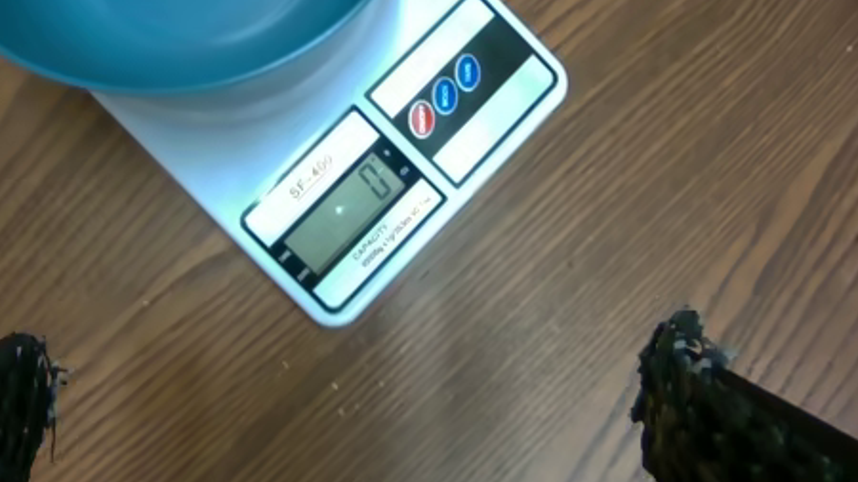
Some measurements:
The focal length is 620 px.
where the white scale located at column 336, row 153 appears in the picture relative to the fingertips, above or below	above
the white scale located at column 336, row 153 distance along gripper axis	15.8 centimeters
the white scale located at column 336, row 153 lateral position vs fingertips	left 0.7 centimeters
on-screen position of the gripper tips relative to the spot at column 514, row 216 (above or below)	below
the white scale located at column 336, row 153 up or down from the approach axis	down
